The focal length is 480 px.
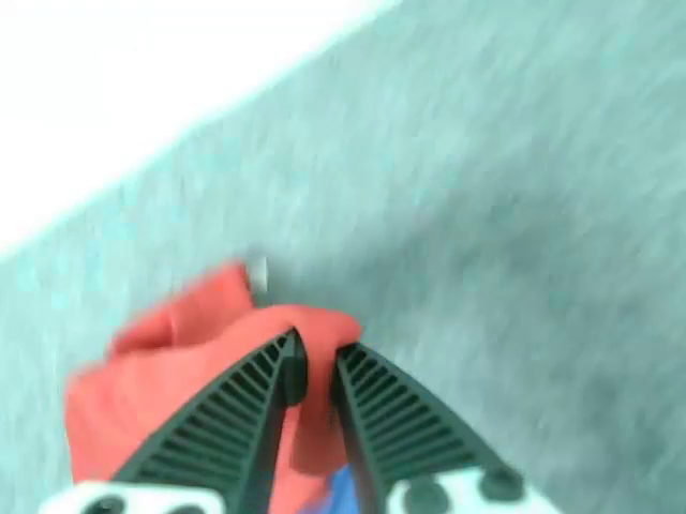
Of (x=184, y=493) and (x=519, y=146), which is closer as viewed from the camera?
(x=184, y=493)

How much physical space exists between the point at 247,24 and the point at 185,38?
0.047 metres

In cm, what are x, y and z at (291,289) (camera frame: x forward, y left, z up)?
(34.4, 3.6, -2.2)

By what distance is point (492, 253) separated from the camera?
301 mm

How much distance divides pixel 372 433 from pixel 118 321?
1.150 ft

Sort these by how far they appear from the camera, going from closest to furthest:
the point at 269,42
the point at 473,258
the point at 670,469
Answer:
the point at 670,469 < the point at 473,258 < the point at 269,42

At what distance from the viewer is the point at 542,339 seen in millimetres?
277

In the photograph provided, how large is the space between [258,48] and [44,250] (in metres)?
0.266

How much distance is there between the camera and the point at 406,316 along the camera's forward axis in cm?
30.8

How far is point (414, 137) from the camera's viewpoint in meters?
0.344

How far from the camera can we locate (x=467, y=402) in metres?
0.280

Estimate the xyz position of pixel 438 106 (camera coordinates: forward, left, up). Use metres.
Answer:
(0.344, -0.070, 0.108)

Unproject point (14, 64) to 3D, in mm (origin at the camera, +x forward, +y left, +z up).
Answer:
(334, 226, 134)

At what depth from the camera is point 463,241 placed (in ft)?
1.016

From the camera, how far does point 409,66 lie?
0.362m

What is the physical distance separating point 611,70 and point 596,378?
0.193 metres

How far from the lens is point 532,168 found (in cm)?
30.8

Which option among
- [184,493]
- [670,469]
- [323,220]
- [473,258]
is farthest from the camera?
[323,220]

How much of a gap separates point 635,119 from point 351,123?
0.186 metres

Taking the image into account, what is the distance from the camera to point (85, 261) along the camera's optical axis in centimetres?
42.1

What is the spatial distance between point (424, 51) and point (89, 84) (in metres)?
0.253

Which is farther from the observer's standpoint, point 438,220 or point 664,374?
point 438,220

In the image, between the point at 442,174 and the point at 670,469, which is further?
the point at 442,174
